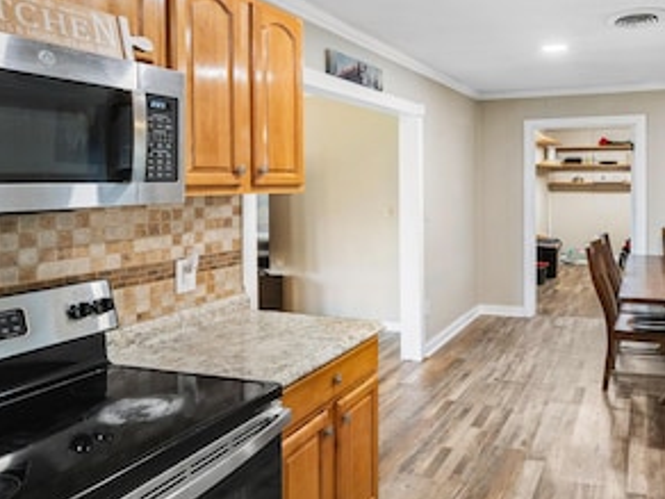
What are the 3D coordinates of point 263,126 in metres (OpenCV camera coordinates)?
(-0.22, -0.42, 2.43)

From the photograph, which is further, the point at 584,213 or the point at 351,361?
the point at 584,213

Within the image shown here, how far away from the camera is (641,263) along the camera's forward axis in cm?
521

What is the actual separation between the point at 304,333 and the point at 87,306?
2.27 feet

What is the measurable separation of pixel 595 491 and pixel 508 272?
4539mm

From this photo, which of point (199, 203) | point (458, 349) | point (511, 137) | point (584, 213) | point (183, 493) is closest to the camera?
point (183, 493)

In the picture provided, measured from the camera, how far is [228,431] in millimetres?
1584

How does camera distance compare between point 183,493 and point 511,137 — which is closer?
point 183,493

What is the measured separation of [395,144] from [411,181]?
788 millimetres

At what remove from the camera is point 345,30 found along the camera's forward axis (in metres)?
4.37

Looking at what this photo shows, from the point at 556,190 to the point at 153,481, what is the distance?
1093 centimetres

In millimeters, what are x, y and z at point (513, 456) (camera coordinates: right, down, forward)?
(957, 1094, 3343)

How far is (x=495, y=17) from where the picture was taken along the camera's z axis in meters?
4.07

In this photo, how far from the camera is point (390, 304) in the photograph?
6.43m

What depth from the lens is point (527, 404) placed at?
4209 millimetres

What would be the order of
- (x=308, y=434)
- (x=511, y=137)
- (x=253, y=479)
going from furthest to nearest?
(x=511, y=137), (x=308, y=434), (x=253, y=479)

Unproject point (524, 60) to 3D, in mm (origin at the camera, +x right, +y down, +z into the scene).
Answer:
(1576, -1519, 5347)

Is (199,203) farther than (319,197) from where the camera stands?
No

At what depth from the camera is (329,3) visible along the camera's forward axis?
3.88 metres

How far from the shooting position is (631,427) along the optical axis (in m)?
3.64

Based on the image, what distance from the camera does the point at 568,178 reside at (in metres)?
11.1

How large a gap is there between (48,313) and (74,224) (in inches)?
13.6

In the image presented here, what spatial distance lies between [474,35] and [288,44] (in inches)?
93.9
